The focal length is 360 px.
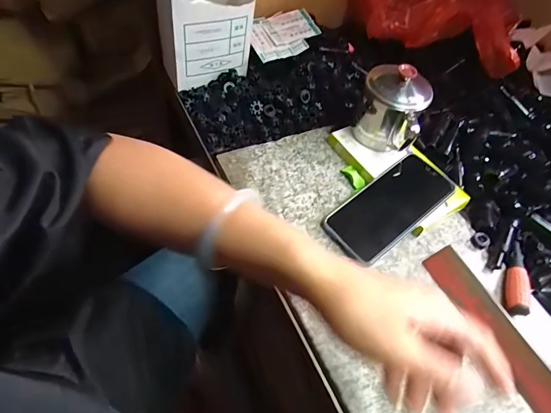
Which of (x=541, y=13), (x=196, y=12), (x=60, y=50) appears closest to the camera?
(x=196, y=12)

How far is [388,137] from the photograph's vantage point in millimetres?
469

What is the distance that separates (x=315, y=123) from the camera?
52.5 cm

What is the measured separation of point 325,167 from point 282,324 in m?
0.450

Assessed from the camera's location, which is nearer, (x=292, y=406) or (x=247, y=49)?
(x=247, y=49)

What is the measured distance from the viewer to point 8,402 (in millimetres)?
196

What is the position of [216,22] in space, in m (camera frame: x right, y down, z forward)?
(-0.078, -0.243, 0.469)

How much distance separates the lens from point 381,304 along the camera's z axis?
0.679ft

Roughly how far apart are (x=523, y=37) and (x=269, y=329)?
0.728 m

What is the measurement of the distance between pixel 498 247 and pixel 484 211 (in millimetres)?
56

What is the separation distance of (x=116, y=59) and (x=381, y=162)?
31.89 inches

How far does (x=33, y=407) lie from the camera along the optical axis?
8.35 inches

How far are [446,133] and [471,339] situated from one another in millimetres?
353

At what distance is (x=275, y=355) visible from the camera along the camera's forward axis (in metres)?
0.788

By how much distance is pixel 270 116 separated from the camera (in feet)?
1.707

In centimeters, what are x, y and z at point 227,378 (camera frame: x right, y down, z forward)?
(-10.6, 37.7, 77.9)

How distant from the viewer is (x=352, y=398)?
32.2 centimetres

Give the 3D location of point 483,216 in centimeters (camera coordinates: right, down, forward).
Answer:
(26.9, 1.2, 45.9)

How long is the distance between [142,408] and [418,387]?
412 millimetres

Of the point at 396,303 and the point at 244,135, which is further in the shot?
the point at 244,135

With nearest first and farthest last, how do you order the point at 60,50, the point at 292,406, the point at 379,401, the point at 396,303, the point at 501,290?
the point at 396,303, the point at 379,401, the point at 501,290, the point at 292,406, the point at 60,50

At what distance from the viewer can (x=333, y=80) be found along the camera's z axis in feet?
1.800

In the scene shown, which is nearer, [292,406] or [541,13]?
[541,13]
